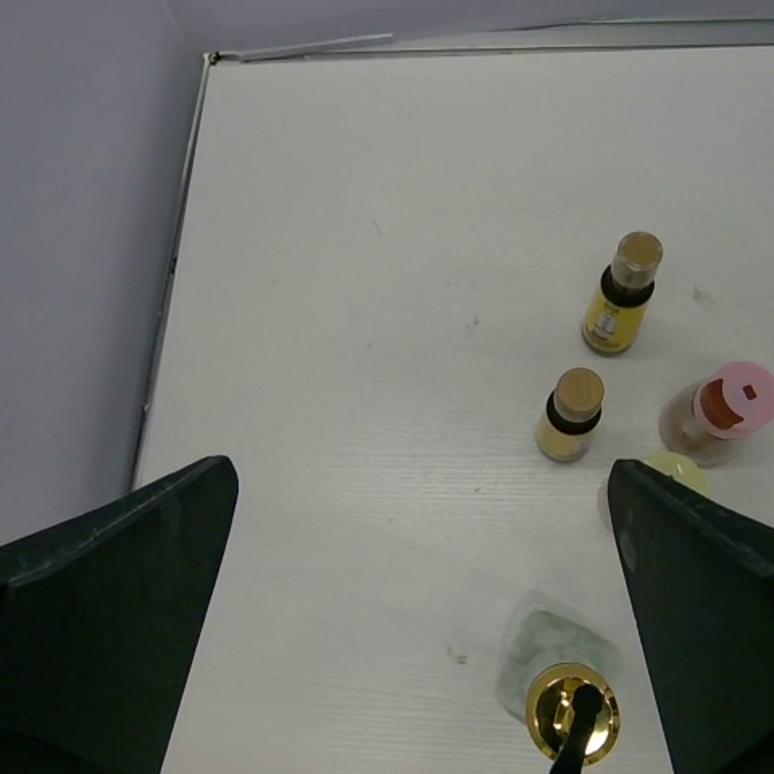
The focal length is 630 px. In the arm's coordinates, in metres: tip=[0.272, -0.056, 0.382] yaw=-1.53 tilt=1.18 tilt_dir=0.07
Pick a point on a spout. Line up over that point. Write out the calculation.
Spout: pixel (573, 710)
Where the gripper would land: (476, 553)
Error right in the picture ≈ 0.041 m
Error up in the picture ≈ -0.066 m
Picture right, in the arm's axes = (cos(yaw), sin(yaw)) = (cos(-1.53), sin(-1.53)) = (0.041, -0.999)
Picture up, in the arm's axes = (-sin(yaw), cos(yaw)) = (0.999, 0.041)
Move = error right * picture right + error up * picture up = 0.041 * (0.041, -0.999) + (-0.066) * (0.999, 0.041) = (-0.064, -0.044) m
Goal = tip + move = (0.272, -0.056) + (-0.064, -0.044) = (0.208, -0.100) m
Length of the move = sqrt((-0.064)^2 + (-0.044)^2) = 0.078 m
Lined up to begin with (within 0.02 m)? 0.078 >= 0.02, so no
